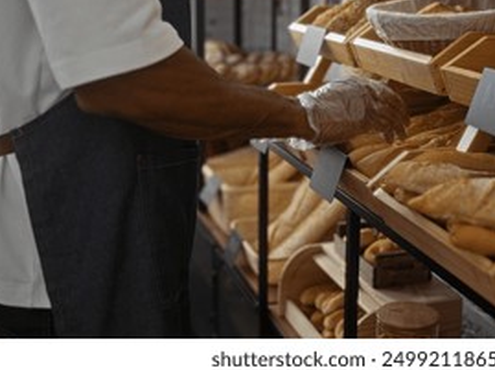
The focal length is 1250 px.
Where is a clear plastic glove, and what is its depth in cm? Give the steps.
Position in the image: (354, 111)
Edge pixels: (306, 111), (407, 113)
Size in the image = sqrt((407 - 306)^2 + (113 - 111)^2) = 101 px
True size: about 22.9 cm
Depth = focal length * true size / size in the image = 1250 * 22.9 / 101 = 283.4 cm
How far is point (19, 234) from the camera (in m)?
2.457
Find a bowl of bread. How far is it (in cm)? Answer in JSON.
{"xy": [448, 17], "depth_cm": 274.4}
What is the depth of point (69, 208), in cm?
242.7
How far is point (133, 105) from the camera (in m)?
2.304
